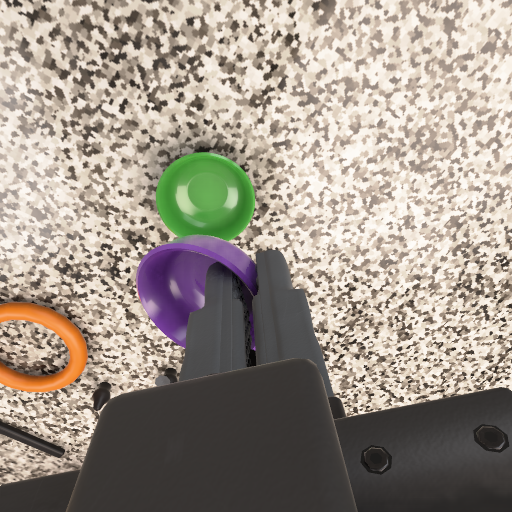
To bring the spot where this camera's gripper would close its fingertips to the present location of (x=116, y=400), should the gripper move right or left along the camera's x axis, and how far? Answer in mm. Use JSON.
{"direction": "left", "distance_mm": 18}

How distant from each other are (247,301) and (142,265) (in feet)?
0.147

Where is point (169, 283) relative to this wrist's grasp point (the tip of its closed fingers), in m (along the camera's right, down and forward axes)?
(-0.036, 0.000, 0.013)

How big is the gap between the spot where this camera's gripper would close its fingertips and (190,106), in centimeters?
17.9

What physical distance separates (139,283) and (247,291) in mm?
43

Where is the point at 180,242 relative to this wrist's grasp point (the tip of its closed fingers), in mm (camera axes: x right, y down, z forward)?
(-25, -16, -18)

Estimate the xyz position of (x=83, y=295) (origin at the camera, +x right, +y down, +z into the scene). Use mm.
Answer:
(-155, 35, 356)

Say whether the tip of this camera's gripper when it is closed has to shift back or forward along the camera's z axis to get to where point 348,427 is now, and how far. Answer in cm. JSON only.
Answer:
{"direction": "back", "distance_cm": 9.0}

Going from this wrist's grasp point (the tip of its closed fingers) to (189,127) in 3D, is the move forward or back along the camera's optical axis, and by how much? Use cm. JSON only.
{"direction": "forward", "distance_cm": 13.3}

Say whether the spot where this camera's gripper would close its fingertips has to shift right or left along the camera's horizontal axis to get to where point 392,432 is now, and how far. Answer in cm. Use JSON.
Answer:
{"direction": "right", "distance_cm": 2.4}

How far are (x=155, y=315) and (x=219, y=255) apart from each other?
0.050 meters

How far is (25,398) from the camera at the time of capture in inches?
16.24

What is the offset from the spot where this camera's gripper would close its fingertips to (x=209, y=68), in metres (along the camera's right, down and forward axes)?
(-0.030, -0.141, 0.115)

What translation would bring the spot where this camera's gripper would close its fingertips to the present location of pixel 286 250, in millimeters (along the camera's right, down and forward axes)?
(28, -16, 187)

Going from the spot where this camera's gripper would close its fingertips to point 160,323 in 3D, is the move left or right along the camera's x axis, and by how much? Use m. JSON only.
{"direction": "left", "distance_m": 0.039}

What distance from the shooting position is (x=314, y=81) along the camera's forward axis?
0.280 m

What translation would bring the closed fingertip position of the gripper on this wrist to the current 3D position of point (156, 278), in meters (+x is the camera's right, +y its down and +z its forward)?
(-0.040, -0.002, 0.006)

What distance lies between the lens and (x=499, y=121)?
301 mm

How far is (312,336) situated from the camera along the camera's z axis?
0.340 feet

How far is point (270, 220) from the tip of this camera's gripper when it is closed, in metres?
0.178
